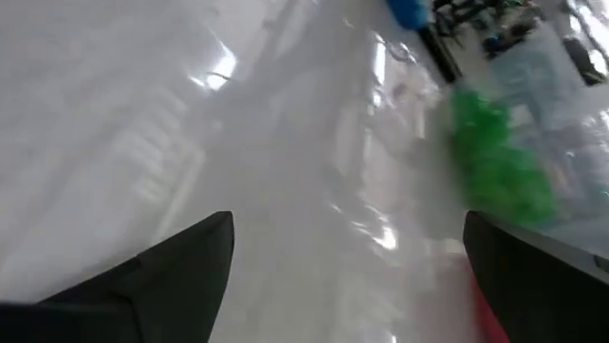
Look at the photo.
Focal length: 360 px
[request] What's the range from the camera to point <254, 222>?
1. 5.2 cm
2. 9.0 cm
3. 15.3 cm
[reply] 3
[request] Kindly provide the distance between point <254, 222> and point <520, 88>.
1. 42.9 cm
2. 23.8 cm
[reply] 1
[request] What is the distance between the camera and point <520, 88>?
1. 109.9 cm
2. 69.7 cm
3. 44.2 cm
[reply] 3
